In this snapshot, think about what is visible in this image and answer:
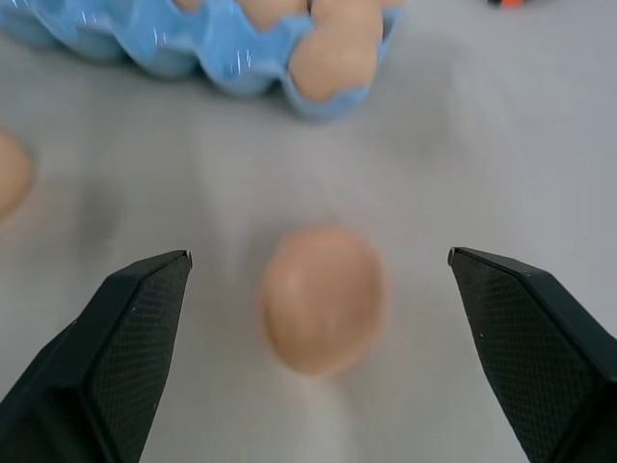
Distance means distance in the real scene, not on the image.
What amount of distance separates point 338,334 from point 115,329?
0.076 metres

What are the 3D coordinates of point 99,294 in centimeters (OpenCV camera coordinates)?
(-3.7, 1.2, 7.0)

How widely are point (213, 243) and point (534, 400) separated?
0.397ft

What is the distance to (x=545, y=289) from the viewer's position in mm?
70

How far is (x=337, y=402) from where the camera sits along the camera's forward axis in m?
0.122

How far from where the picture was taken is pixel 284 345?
0.122m

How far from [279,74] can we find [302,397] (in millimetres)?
152

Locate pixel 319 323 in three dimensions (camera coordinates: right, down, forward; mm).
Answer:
(6, 30, 122)

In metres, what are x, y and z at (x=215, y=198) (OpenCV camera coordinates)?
(-0.039, -0.015, 0.175)

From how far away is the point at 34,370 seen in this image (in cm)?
5.7

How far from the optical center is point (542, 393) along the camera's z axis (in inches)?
2.59

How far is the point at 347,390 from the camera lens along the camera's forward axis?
0.124m

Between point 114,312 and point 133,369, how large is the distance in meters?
0.011

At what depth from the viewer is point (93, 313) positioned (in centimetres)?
6.5

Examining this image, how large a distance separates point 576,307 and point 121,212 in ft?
0.539

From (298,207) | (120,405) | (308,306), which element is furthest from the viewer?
(298,207)

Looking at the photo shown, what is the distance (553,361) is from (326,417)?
7.6 centimetres

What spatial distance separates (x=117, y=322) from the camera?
0.063 m

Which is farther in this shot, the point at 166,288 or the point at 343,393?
the point at 343,393

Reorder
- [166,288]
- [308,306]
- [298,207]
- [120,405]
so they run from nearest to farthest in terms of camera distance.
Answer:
[120,405] → [166,288] → [308,306] → [298,207]

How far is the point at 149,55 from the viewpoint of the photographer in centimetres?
20.0

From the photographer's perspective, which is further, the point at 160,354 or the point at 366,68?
the point at 366,68

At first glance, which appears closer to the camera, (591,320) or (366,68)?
(591,320)
